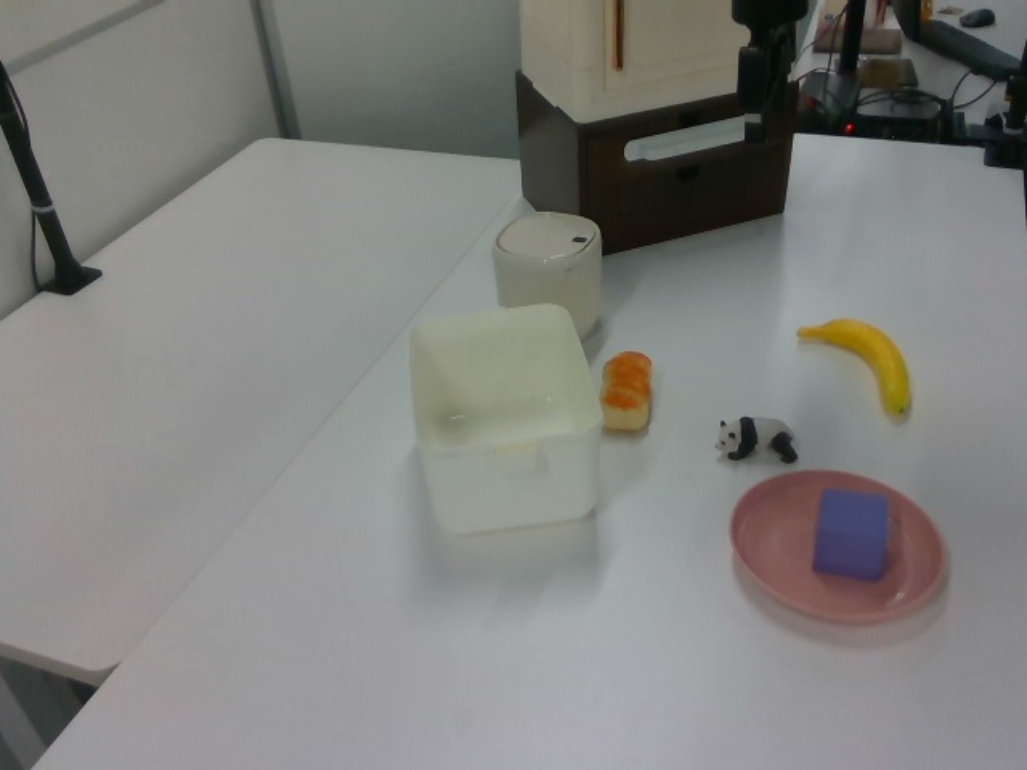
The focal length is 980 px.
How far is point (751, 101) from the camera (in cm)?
97.0
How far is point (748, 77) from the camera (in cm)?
95.8
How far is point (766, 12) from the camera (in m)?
0.948
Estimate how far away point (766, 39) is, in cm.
96.2
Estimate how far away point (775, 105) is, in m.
1.078
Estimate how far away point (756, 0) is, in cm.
94.6
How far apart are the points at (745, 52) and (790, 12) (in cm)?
5.7
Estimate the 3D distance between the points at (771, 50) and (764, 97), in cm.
4.5
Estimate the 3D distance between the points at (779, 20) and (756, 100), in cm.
7.7
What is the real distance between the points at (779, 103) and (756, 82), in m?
0.131
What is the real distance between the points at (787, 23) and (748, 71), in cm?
5.8
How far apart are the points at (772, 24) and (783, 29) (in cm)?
5.6
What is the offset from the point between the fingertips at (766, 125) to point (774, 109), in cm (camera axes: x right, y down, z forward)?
1.7, -2.6, 3.0
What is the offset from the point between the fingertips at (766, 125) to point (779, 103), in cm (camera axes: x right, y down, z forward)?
2.0, -3.1, 2.4
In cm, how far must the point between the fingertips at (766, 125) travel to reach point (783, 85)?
5.2
